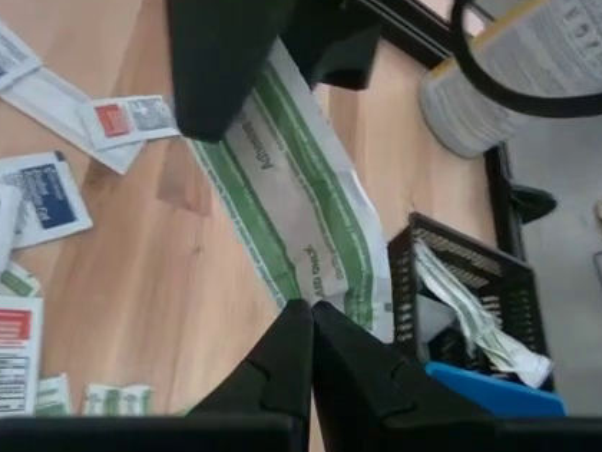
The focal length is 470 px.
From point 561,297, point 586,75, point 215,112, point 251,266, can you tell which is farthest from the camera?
point 561,297

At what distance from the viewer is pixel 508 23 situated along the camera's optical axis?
447 mm

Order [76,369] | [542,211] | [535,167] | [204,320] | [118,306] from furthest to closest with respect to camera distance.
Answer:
[535,167] > [542,211] > [204,320] > [118,306] > [76,369]

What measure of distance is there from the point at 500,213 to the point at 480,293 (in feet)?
0.38

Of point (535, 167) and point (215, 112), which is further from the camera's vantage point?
point (535, 167)

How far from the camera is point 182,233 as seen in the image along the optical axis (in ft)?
0.95

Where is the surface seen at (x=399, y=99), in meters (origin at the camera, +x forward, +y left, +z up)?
(0.499, -0.101, 0.132)

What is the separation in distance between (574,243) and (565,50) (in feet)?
8.86

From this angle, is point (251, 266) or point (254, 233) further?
point (251, 266)

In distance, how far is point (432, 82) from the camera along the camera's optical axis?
507 millimetres

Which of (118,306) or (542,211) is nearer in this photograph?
(118,306)

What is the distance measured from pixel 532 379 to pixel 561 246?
2607 mm

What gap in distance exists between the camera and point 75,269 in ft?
0.80

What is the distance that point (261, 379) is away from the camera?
6.7 centimetres

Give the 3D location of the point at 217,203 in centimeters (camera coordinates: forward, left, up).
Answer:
(31.4, 5.8, 1.6)

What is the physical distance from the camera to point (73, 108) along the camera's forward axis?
276mm

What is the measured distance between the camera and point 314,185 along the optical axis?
0.12 metres

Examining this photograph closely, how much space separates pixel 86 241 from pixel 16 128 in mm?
75

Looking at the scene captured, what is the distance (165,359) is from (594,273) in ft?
9.98

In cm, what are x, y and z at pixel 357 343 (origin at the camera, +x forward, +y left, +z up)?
(8.2, -1.0, -2.1)

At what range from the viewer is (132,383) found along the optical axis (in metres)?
0.24

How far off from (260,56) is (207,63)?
1.2cm

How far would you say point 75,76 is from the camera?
0.28m
